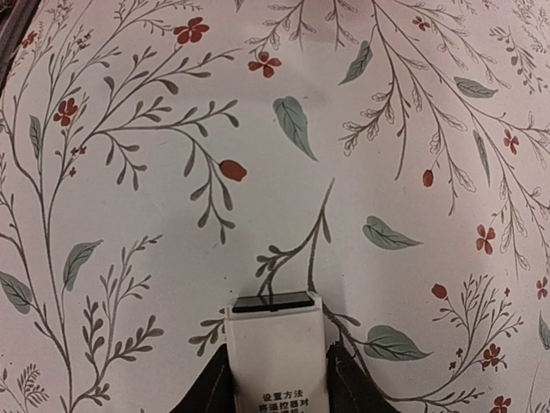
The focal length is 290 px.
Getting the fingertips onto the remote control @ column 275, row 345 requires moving 0.00 meters to the left, 0.02 meters up and 0.01 meters back.
